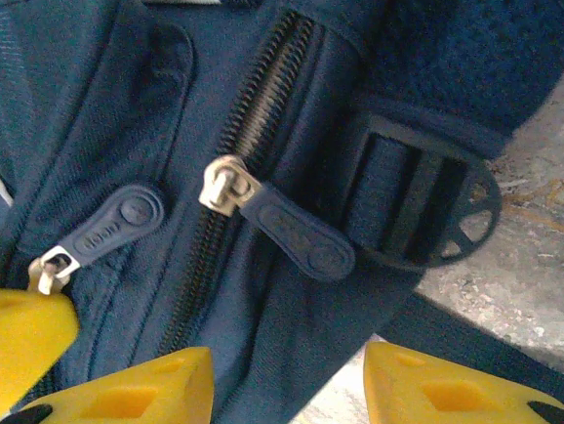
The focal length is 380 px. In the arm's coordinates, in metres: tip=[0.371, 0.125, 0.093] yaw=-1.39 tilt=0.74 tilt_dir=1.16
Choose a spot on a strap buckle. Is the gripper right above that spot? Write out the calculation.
Strap buckle: at (429, 204)
Going straight down, the gripper lands at: (401, 295)
Offset right in the image ≈ 0.021 m
Offset up in the image ≈ 0.038 m
Image right, in the arm's axes = (cos(yaw), sin(yaw)) = (cos(-1.39), sin(-1.39)) = (0.180, -0.984)
Image up, in the arm's axes = (-sin(yaw), cos(yaw)) = (0.984, 0.180)
Move = offset right · image right + offset up · image up = 0.021 · (0.180, -0.984) + 0.038 · (0.984, 0.180) = (0.041, -0.014) m
Goal = tip + move = (0.371, 0.125) + (0.041, -0.014) = (0.412, 0.111) m
Distance to move = √(0.041² + (-0.014)²) = 0.043 m
Lined up (within 0.02 m)? 0.043 ≥ 0.02, so no
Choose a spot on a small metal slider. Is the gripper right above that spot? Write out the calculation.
Small metal slider: at (54, 269)
Going straight down, the gripper lands at: (401, 295)
Offset right in the image ≈ -0.063 m
Offset up in the image ≈ 0.022 m
Image right, in the arm's axes = (cos(yaw), sin(yaw)) = (cos(-1.39), sin(-1.39)) = (0.180, -0.984)
Image up, in the arm's axes = (-sin(yaw), cos(yaw)) = (0.984, 0.180)
Move = offset right · image right + offset up · image up = -0.063 · (0.180, -0.984) + 0.022 · (0.984, 0.180) = (0.010, 0.066) m
Goal = tip + move = (0.371, 0.125) + (0.010, 0.066) = (0.381, 0.191) m
Distance to move = √(0.010² + 0.066²) = 0.067 m
Lined up (within 0.02 m)? 0.067 ≥ 0.02, so no
